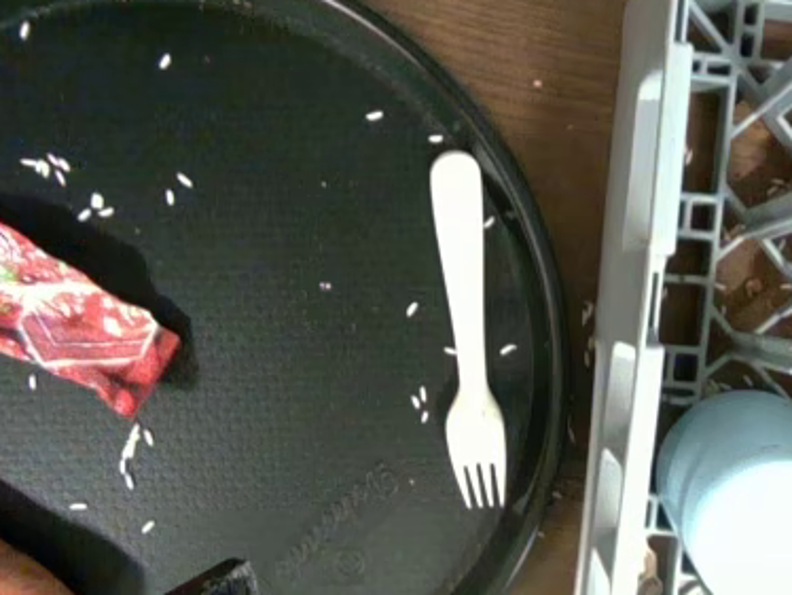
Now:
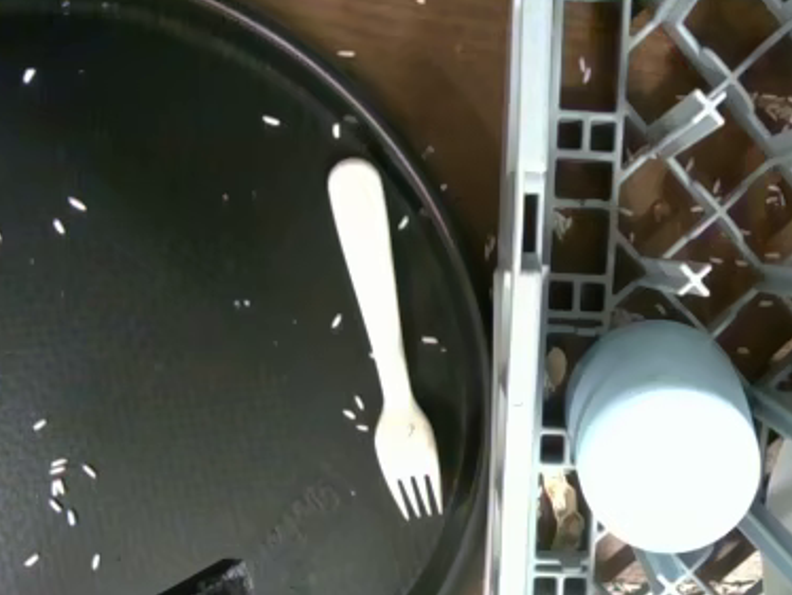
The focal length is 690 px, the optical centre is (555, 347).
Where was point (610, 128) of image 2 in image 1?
[711, 208]
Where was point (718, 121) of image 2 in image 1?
out of view
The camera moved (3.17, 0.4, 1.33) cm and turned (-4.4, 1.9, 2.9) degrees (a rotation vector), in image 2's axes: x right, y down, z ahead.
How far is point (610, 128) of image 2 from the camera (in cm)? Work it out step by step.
Same point in image 1: (711, 208)
Lens distortion: small
Corrected for the turn = (711, 208) rotated by (4.4, -1.9, -2.9) degrees = (681, 146)
Disparity in x = 681 − 610 = 71 px
Pixels from centre = 681 − 555 = 126 px
Depth = (focal length × move right − pixels from centre × move ahead) ÷ disparity = (690 × 3.17 − 126 × 1.33) ÷ 71 = (2187.3 − 167.58) ÷ 71 = 2019.72 ÷ 71 = 28.4 cm
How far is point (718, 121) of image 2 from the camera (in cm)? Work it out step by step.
Same point in image 1: out of view, so can't triangulate
Depth ≈ 21.2 cm
